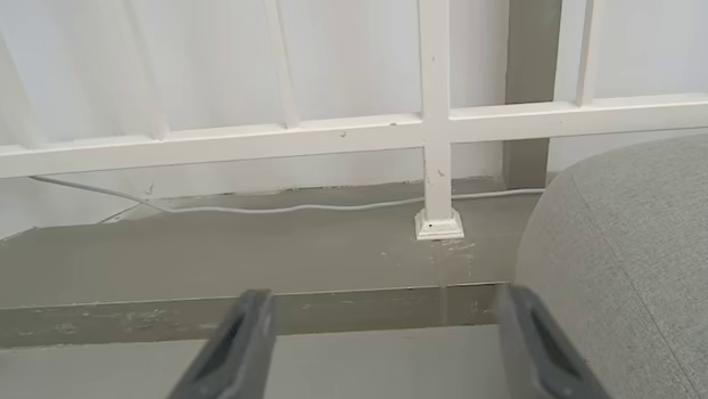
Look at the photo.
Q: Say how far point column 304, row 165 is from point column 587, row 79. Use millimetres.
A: 521
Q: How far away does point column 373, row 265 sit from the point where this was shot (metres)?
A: 0.810
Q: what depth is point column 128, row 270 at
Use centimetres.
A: 87.4
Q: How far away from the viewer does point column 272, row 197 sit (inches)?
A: 41.1
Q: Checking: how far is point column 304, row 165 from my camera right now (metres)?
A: 1.071
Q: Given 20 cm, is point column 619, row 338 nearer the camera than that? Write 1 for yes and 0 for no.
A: 0
